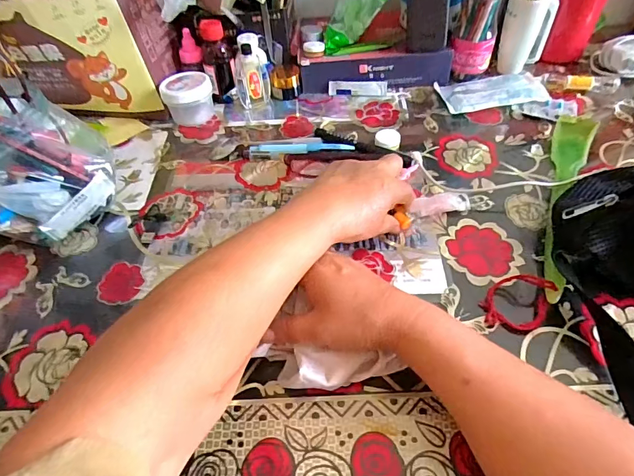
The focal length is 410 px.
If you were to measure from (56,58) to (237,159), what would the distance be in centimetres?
24.8

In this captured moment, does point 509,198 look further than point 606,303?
Yes

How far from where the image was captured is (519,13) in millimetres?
544

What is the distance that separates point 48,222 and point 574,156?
58.5cm

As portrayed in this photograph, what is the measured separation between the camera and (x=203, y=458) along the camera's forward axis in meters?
0.30

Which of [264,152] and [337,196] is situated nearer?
[337,196]

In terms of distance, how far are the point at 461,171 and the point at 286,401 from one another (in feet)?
1.06

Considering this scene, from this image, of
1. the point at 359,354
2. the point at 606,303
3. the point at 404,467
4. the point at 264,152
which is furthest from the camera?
the point at 264,152

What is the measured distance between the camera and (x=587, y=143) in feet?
1.61

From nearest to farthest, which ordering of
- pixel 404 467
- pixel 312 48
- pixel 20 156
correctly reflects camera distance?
pixel 404 467 → pixel 20 156 → pixel 312 48

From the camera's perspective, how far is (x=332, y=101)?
59.1cm

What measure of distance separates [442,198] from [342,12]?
1.042 ft

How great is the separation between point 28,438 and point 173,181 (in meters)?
0.36

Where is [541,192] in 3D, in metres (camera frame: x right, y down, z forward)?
(0.246, -0.049, 0.451)

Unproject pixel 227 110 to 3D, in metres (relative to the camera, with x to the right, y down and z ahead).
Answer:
(-0.130, -0.183, 0.593)

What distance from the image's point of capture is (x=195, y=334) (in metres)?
0.22

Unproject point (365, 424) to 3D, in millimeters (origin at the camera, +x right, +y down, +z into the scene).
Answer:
(36, 140, 309)

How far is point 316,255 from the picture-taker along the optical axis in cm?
32.9

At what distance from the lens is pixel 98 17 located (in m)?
0.47

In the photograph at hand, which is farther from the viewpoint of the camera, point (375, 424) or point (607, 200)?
point (607, 200)

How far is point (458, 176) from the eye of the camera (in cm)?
47.7

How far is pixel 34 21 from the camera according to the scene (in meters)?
0.46

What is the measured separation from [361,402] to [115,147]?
1.459 feet
